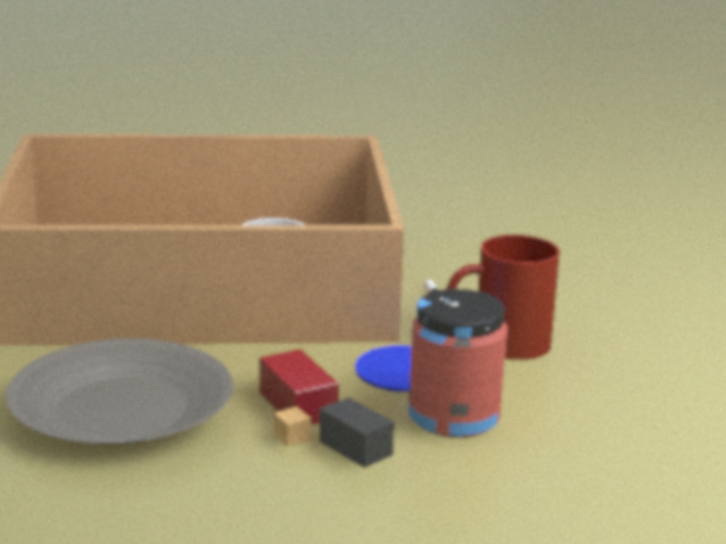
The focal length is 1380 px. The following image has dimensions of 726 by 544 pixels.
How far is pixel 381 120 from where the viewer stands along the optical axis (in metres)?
2.076

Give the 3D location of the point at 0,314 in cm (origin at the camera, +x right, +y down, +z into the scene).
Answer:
(-34.5, 4.1, 132.0)

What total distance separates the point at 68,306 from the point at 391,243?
1.034 feet

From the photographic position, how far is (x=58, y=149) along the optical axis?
61.45 inches

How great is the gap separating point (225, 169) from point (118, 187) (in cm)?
12.4

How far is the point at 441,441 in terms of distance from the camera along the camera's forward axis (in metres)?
1.186

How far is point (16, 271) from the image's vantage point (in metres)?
1.304

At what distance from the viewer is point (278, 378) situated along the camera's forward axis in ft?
3.978

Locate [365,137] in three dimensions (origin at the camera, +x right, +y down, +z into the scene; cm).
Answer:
(0.3, -15.4, 158.5)

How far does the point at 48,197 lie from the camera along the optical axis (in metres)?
1.582

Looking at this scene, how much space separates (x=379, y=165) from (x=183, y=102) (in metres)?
0.719

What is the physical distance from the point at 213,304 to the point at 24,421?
24.7 cm

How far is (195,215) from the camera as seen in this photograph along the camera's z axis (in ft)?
5.262

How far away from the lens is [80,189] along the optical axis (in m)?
1.581

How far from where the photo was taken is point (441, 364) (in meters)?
1.162

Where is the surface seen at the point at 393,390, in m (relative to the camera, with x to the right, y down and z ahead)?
(0.028, 0.108, 1.267)

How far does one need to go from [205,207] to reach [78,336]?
12.32 inches
